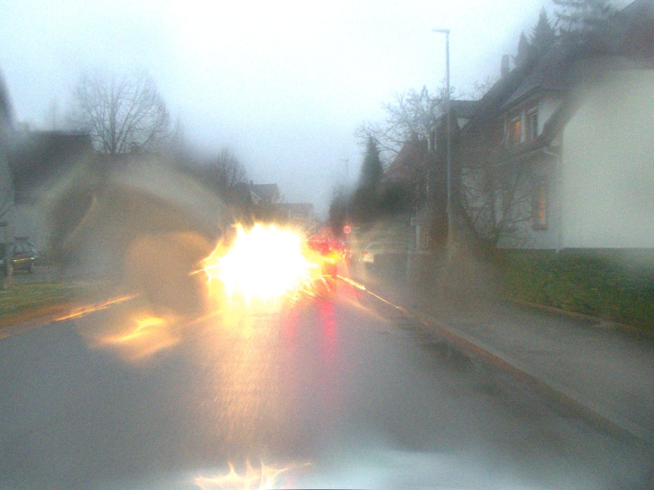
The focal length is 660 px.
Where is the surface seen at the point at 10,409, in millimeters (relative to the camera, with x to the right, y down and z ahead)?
(-3021, 1498, 6263)

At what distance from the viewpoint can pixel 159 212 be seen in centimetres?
7227

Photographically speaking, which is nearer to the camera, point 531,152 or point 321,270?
point 321,270

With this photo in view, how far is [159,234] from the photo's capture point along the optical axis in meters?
72.9

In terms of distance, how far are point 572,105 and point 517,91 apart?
3501 mm

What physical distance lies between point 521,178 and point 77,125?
19.3 metres

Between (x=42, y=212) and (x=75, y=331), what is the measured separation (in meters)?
35.3

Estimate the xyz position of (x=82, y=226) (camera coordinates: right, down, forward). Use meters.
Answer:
(-15.57, -1.13, 41.83)

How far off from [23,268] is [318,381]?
44.9ft

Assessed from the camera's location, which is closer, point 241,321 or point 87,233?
point 241,321

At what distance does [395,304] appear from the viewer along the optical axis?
16.9 metres

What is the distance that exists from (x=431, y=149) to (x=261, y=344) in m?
15.1

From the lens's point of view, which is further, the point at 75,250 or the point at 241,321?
the point at 75,250

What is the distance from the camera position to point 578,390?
21.2ft

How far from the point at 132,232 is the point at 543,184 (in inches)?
2029

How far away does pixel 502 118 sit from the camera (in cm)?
2369

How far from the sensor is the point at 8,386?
7107mm

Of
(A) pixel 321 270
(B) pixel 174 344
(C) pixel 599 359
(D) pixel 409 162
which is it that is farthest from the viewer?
(D) pixel 409 162

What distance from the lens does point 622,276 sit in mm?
10734

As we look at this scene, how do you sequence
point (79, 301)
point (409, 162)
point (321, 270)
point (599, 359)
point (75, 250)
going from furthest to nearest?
point (75, 250) > point (409, 162) > point (321, 270) > point (79, 301) > point (599, 359)

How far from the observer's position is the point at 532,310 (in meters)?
14.7

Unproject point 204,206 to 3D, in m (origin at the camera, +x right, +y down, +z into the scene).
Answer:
(-12.04, -3.57, 64.43)

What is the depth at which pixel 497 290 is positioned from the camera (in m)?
17.2
